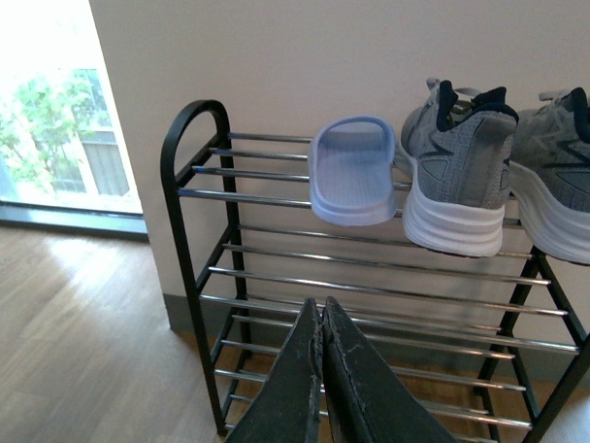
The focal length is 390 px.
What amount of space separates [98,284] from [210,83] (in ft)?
2.701

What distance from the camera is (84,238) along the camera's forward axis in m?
1.310

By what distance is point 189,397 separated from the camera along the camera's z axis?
80.1 cm

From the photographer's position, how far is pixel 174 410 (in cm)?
77.5

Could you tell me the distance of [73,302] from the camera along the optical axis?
105.3cm

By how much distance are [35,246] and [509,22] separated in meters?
1.431

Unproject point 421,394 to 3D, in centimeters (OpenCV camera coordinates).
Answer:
(25.8, 35.3, 78.6)

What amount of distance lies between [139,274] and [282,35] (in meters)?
0.890

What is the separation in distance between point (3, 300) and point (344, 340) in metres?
1.303

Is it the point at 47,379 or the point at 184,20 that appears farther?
the point at 47,379

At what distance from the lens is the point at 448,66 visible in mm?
491

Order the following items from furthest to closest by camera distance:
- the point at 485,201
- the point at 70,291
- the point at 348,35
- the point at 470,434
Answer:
the point at 70,291
the point at 470,434
the point at 348,35
the point at 485,201

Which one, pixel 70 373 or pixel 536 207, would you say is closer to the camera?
pixel 536 207

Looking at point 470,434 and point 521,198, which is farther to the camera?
point 470,434

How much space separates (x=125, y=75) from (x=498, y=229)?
1.749ft

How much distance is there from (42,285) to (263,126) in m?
0.947

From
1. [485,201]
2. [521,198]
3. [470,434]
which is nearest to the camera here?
[485,201]

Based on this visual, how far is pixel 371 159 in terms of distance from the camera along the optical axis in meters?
0.443

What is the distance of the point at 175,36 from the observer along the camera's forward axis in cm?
52.0

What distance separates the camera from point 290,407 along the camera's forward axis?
63mm

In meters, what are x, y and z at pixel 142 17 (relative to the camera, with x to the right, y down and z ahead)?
(-0.206, -0.276, 0.514)

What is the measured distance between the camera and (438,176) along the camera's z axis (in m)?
0.307

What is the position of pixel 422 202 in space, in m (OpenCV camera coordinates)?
(0.106, -0.016, 0.323)
